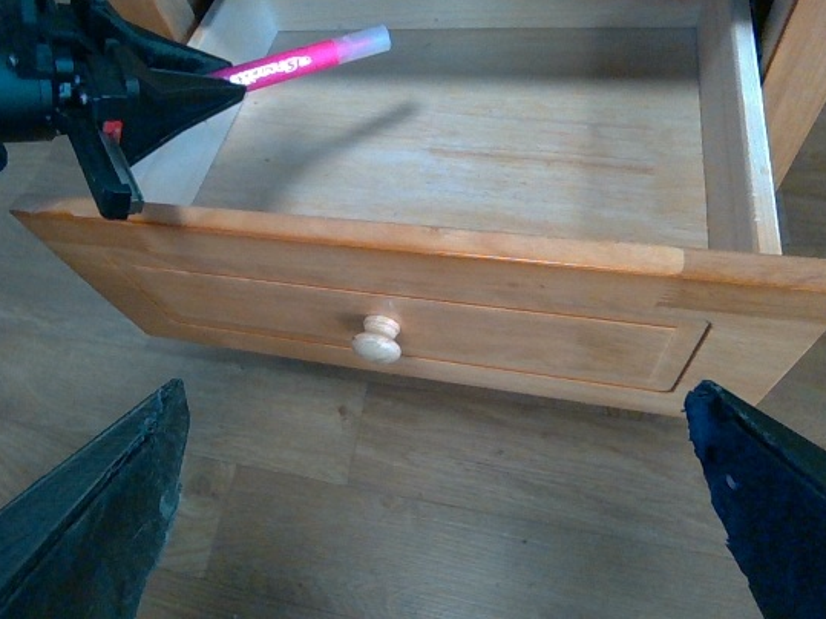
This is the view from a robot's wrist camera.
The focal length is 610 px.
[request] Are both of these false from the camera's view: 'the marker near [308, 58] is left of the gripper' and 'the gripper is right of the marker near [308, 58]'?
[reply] No
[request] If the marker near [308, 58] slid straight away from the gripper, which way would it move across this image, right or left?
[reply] Left
